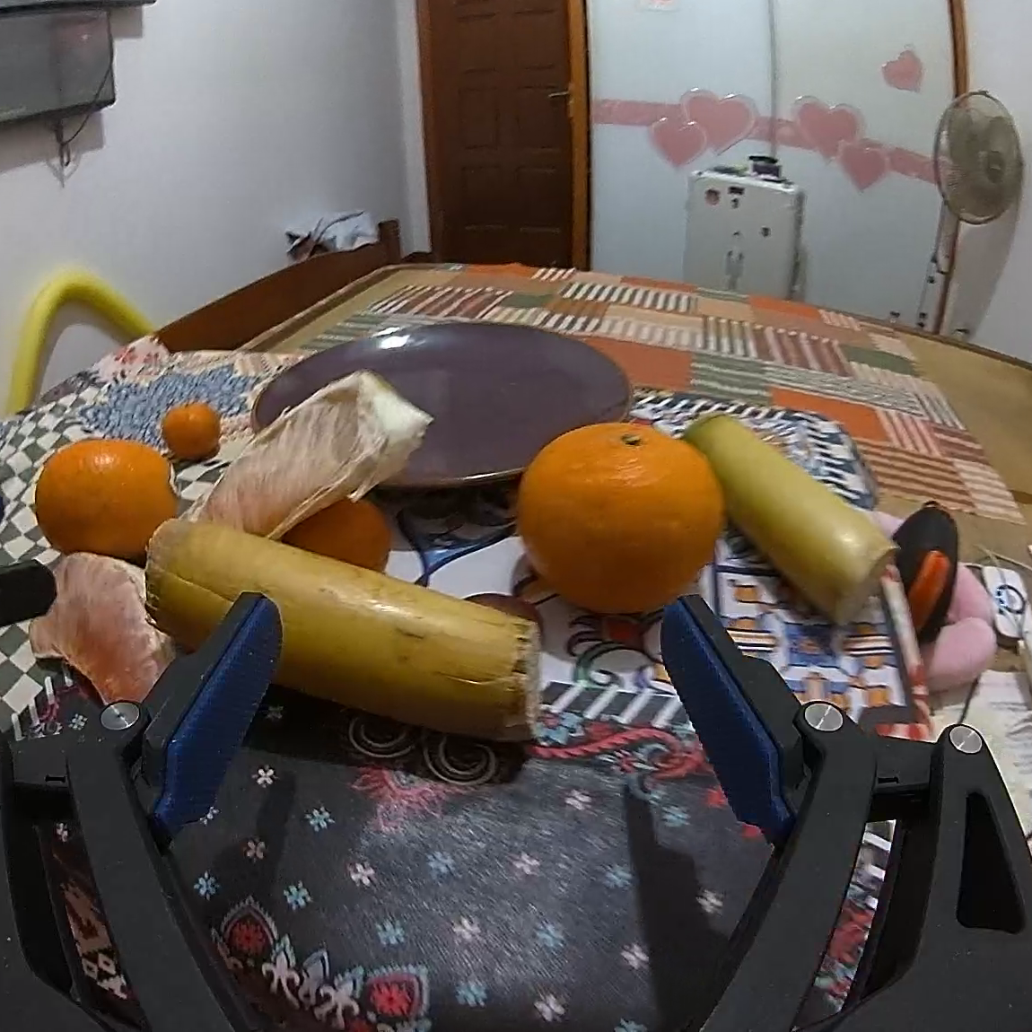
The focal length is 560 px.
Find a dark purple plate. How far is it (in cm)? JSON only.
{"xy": [501, 389], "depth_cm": 30.3}
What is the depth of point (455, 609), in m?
0.130
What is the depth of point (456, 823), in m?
0.116
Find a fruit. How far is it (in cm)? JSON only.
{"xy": [620, 507], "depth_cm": 15.0}
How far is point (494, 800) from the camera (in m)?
0.122
